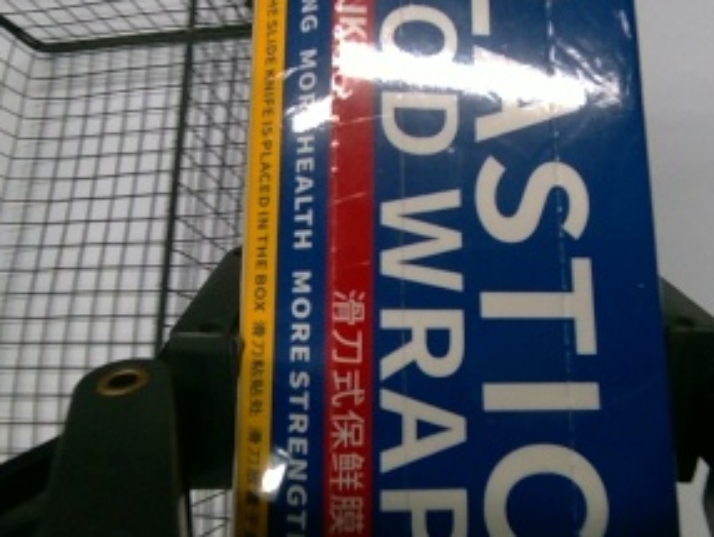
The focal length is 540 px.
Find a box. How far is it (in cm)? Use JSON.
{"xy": [455, 373], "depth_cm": 5.9}
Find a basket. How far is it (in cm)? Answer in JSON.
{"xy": [51, 223], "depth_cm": 29.6}
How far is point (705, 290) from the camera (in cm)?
23.7
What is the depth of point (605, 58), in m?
0.06
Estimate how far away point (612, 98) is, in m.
0.06
